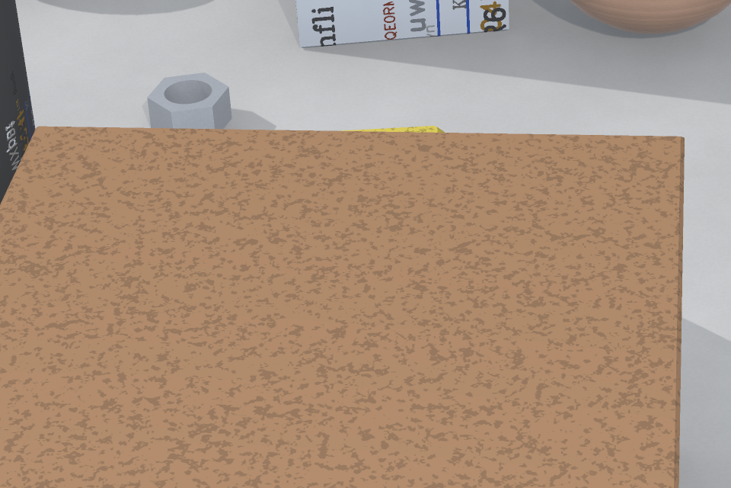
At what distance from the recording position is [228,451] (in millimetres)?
380

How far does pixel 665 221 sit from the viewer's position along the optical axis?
43.0cm

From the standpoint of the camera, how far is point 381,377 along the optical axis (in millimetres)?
394

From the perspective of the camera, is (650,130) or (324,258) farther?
(650,130)

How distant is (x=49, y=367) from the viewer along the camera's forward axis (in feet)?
1.319

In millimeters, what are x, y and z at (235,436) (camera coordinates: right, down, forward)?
(-22, 32, 383)

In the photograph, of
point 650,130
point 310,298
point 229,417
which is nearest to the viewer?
point 229,417

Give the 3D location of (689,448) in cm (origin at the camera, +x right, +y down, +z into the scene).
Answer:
(7.0, 4.4, 49.9)

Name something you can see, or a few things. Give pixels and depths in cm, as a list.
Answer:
- nut [189,103]: 63.1 cm

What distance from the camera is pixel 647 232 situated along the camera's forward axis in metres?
0.427

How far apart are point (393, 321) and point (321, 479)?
4.5cm

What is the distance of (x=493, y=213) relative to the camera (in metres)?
0.435

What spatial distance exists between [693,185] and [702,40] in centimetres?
7.7

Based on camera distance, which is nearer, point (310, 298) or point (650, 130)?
point (310, 298)

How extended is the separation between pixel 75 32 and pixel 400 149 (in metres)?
0.241

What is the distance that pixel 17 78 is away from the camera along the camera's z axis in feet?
1.796

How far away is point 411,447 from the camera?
37.8 cm

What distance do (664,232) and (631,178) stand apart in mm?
20
